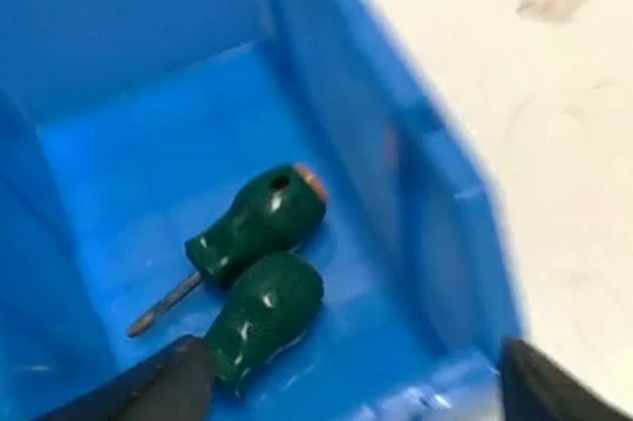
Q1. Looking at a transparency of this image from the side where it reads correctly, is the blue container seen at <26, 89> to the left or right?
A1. Left

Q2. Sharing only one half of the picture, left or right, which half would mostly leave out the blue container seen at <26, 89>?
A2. Right

